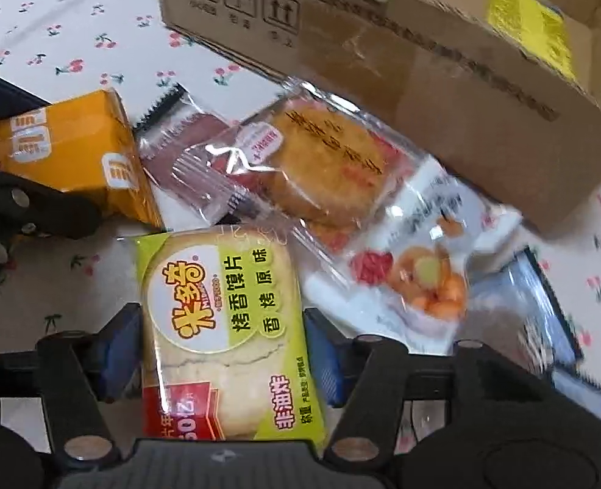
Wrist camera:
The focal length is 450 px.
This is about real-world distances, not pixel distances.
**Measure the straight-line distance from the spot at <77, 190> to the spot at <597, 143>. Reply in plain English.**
About 20.2 centimetres apart.

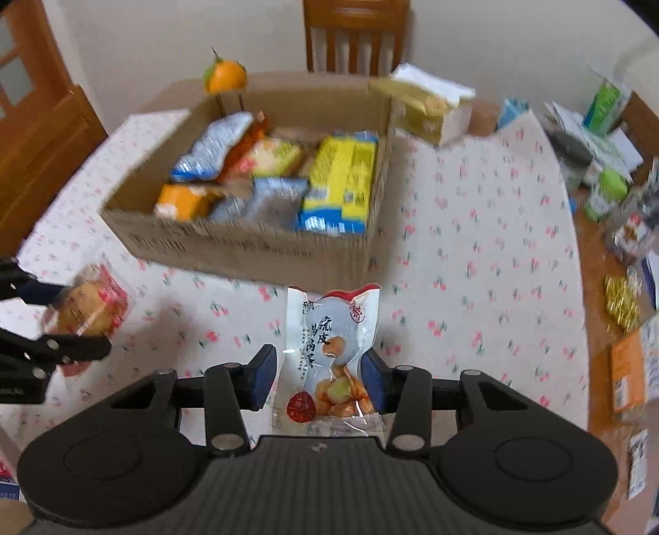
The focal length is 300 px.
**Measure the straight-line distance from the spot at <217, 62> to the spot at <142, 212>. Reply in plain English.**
About 34.2 centimetres apart.

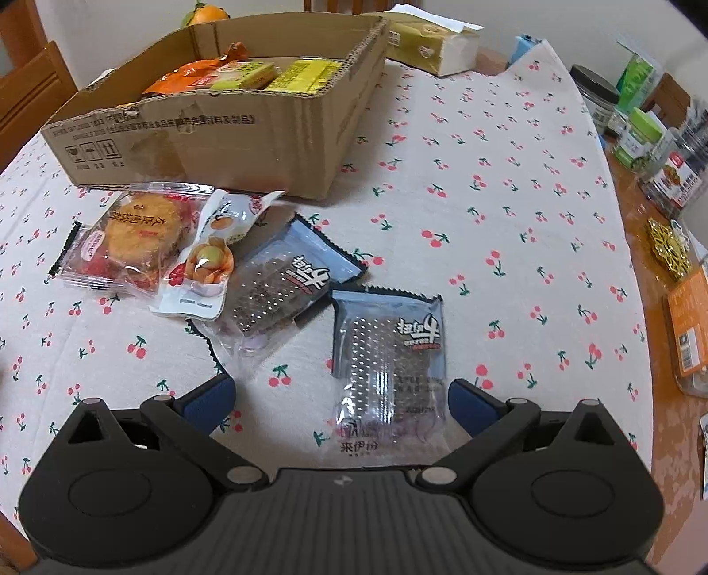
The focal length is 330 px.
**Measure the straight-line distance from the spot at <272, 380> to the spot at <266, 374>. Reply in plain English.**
About 0.4 centimetres apart.

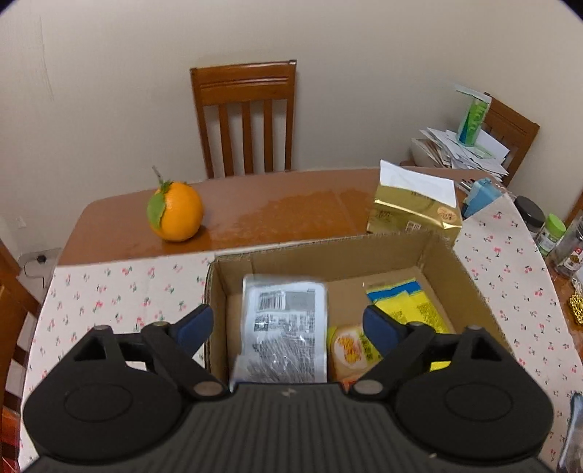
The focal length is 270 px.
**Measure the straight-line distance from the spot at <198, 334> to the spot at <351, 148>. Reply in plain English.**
About 123.7 centimetres apart.

